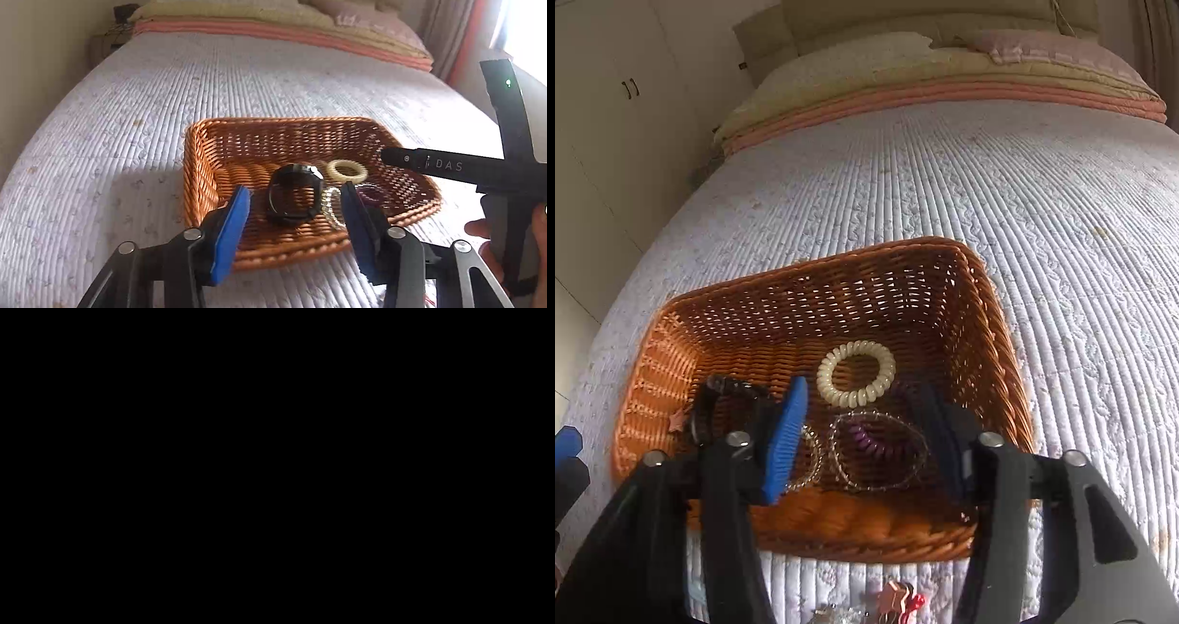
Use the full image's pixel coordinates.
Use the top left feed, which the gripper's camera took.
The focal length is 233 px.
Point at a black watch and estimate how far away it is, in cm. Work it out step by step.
Position in the image: (293, 199)
Edge pixels: (294, 225), (297, 163)
Apparent size = sqrt((297 - 294)**2 + (225 - 163)**2) = 62 px
Real size ~ 6.2 cm
Distance from the camera = focal length * real size / apparent size = 233 * 6.2 / 62 = 23.3 cm
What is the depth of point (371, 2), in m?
1.558
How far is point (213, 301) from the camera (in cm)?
15.6
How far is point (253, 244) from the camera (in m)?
0.207
